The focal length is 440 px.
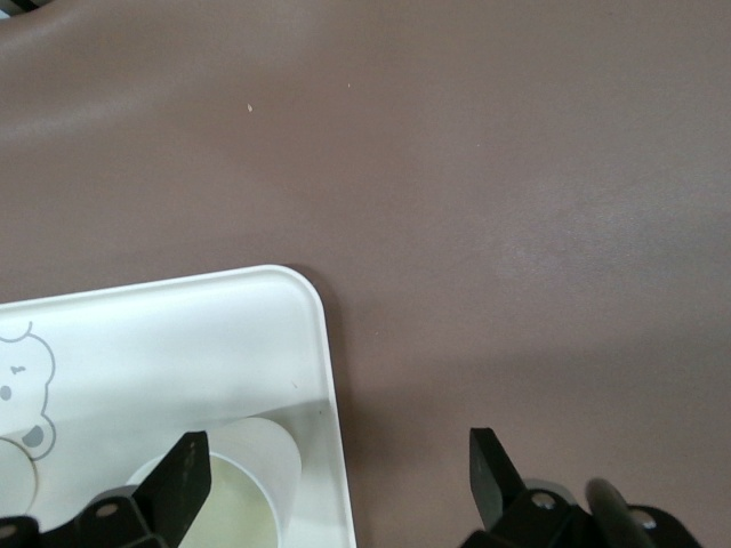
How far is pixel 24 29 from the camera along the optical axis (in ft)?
0.942

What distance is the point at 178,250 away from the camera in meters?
0.280

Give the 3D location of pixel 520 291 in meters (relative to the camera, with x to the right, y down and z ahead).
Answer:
(0.090, 0.009, 0.261)

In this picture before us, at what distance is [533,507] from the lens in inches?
4.00

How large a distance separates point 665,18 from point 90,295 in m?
0.384

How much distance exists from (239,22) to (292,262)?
157 mm

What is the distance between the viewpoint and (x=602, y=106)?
0.258m

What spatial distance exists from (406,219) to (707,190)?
0.174 m

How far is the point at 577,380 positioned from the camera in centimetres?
25.7

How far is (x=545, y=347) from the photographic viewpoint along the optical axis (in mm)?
259

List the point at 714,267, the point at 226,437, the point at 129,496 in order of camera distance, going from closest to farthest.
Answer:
1. the point at 129,496
2. the point at 226,437
3. the point at 714,267

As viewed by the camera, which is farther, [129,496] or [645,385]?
[645,385]

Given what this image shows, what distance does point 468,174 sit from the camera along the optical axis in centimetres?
26.4

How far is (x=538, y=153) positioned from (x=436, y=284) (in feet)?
0.323

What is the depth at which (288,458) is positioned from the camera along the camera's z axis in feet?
0.810

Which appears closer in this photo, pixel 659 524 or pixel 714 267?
pixel 659 524

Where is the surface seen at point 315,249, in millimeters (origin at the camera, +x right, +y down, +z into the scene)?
(-32, -16, 272)
